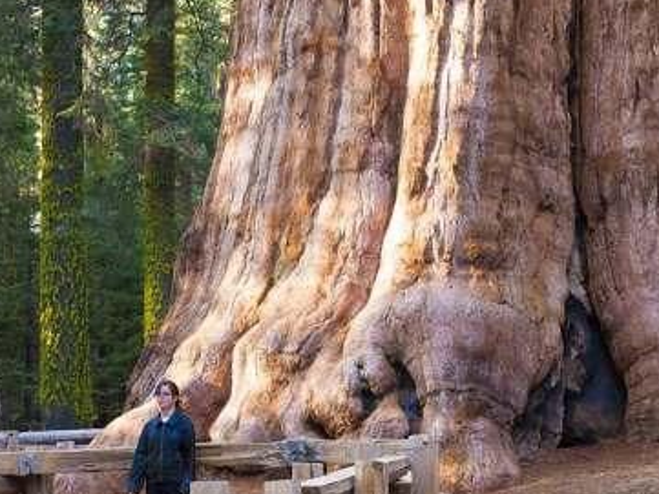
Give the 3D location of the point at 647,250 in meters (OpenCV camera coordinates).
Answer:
(3.02, 0.04, 12.03)

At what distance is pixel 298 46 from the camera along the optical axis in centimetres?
1295

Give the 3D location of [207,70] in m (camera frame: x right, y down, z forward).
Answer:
(-3.16, -4.59, 33.47)

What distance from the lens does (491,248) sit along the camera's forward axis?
37.2ft

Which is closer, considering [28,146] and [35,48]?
[35,48]

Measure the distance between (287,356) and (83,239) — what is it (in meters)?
8.40

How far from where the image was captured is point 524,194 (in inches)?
464

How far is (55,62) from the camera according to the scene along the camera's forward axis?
19.3m

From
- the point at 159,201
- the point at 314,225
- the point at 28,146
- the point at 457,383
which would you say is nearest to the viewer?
the point at 457,383

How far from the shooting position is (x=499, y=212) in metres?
11.5

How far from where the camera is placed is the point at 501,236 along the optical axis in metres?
11.5

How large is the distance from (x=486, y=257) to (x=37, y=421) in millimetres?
19784

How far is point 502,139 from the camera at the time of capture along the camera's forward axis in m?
11.7

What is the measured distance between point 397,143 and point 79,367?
336 inches

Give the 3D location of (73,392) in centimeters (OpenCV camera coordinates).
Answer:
(-372, 213, 1909)

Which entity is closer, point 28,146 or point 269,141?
point 269,141

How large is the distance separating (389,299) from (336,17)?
3.28 m

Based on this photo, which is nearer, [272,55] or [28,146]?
[272,55]

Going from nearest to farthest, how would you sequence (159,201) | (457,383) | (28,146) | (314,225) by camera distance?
(457,383)
(314,225)
(159,201)
(28,146)

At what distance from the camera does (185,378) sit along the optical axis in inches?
476

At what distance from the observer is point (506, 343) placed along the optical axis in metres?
10.9

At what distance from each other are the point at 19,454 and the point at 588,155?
656 cm

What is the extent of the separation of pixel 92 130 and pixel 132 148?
324cm
